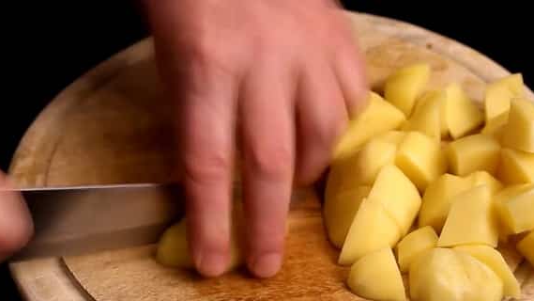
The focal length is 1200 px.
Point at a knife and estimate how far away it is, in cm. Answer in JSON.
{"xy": [98, 217], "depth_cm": 62.2}
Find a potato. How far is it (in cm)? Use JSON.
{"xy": [453, 284], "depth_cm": 59.5}
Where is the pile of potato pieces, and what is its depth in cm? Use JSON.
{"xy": [452, 195], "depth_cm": 63.0}
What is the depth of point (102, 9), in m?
0.823
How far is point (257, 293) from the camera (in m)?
0.618
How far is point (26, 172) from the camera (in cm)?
67.9
